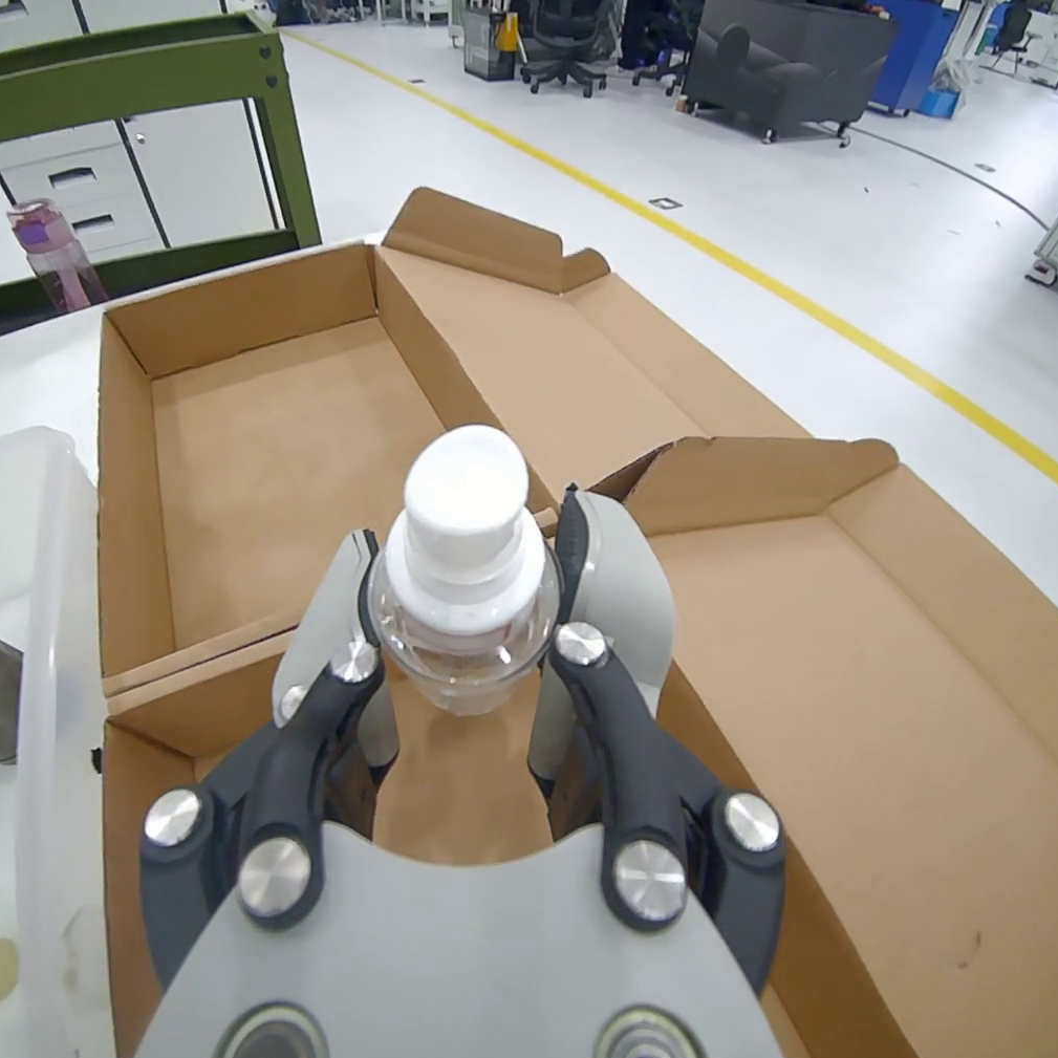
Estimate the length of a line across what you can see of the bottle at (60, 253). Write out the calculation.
Real size ≈ 7.2 cm
Edge pixels: (33, 268), (79, 243)
Size in the image = √((79 − 33)² + (268 − 243)²) = 52 px
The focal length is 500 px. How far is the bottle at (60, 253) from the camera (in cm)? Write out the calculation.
Distance from the camera = focal length × real size ÷ size in the image = 500 × 7.2 ÷ 52 = 69.2 cm
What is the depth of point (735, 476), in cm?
25.5
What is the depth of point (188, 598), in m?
0.296
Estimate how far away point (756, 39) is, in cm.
256.8
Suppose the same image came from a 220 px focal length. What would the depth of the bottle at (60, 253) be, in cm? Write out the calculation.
Distance from the camera = focal length × real size ÷ size in the image = 220 × 7.2 ÷ 52 = 30.5 cm
